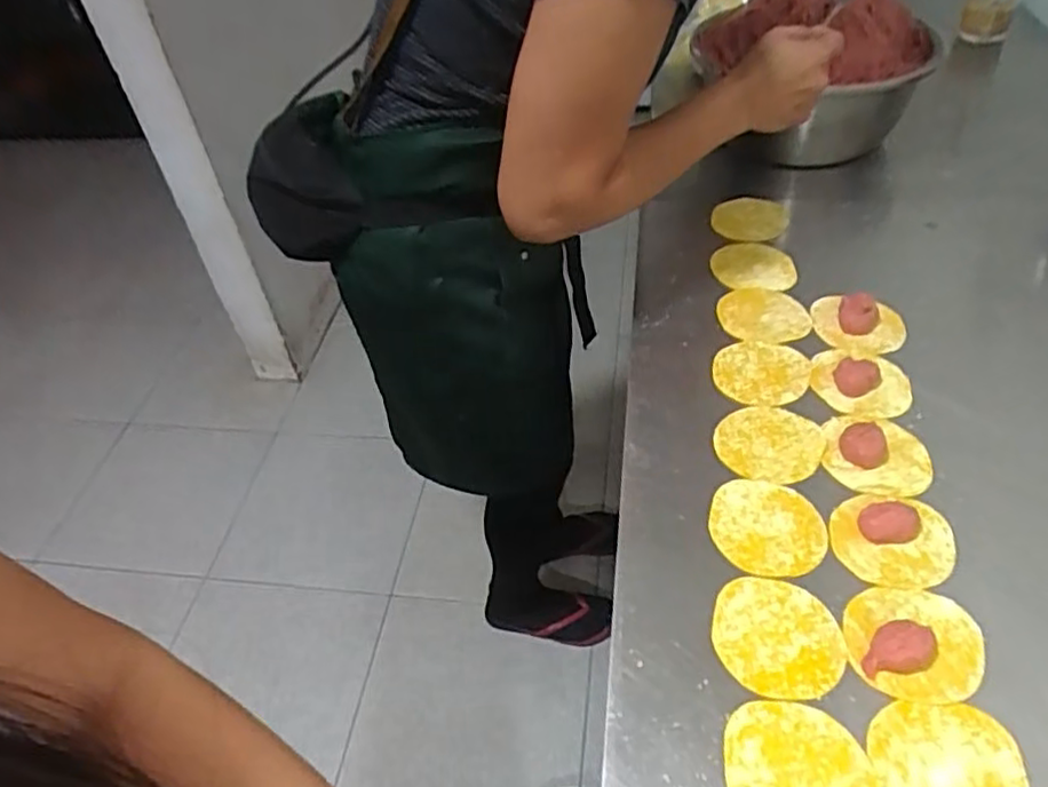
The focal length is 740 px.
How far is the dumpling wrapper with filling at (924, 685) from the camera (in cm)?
47.9
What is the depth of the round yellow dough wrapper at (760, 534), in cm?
56.1
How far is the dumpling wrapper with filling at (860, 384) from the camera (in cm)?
64.9
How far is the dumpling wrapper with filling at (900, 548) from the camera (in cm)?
53.8
